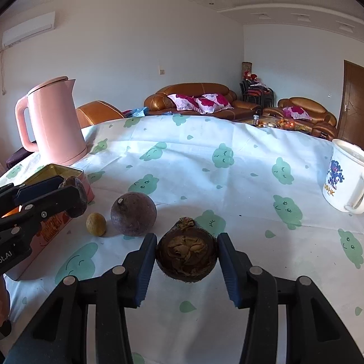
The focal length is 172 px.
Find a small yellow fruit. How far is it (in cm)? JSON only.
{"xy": [96, 224], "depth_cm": 17.8}
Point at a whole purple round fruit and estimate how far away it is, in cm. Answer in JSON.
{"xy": [134, 214], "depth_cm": 16.2}
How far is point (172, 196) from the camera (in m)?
0.241
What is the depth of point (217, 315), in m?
0.114
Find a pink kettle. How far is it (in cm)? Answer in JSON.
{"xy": [55, 123], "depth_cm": 29.4}
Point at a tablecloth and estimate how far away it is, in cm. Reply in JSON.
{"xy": [240, 182], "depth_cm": 26.3}
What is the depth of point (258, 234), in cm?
18.0
